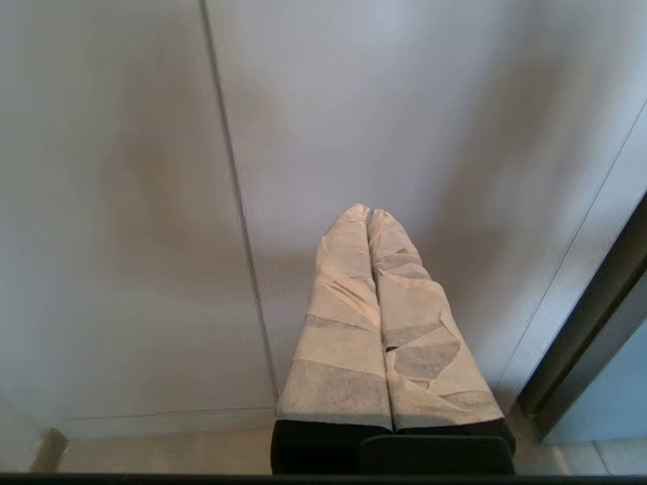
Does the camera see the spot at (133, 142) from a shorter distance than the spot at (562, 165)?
Yes
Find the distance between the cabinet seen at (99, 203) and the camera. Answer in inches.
19.6 inches
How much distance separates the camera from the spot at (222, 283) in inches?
24.2 inches
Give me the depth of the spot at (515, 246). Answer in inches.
24.1 inches
